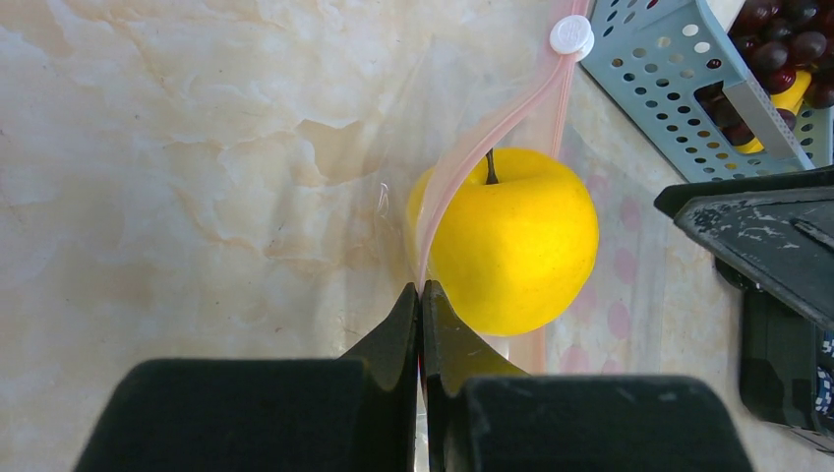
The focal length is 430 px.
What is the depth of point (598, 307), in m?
0.282
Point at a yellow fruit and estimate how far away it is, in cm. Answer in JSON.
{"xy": [516, 240], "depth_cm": 14.5}
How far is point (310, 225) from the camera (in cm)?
18.1
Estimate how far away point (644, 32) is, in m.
0.256
